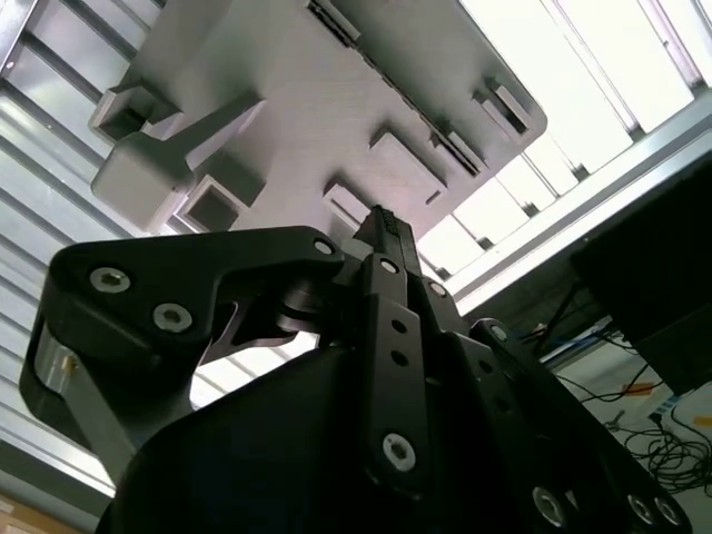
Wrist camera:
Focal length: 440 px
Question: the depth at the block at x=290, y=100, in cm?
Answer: 27.5 cm.

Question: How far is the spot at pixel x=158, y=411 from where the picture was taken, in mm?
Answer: 71 mm.

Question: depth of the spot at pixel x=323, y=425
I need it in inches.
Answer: 2.8 in.

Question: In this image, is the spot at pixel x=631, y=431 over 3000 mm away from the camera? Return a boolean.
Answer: False

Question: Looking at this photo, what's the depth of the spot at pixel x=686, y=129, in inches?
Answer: 10.9 in.

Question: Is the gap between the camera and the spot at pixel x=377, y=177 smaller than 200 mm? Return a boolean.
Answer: False

